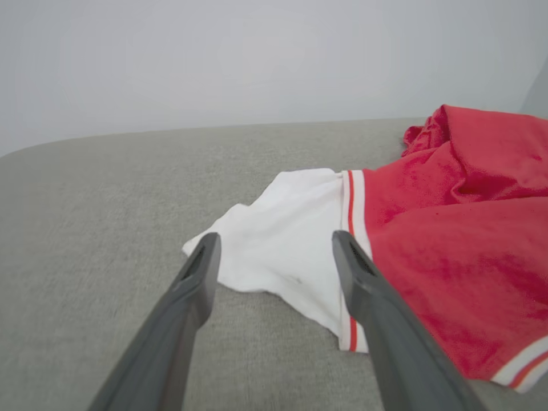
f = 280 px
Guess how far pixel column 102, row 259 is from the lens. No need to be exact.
~0.21m.
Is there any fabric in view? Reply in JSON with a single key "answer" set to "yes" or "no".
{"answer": "yes"}
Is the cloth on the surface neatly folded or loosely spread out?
The cloth is lying loosely spread out and rumpled.
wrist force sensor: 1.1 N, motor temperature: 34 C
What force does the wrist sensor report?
The wrist force sensor reports 1.1 N.
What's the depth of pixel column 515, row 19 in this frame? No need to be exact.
~0.48m.
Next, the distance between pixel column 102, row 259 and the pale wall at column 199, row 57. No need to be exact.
~0.36m.
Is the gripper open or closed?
It is open.
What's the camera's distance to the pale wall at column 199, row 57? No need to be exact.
~0.45m.
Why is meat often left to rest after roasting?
Resting lets the juices settle back through the meat so fewer run out when it is cut.
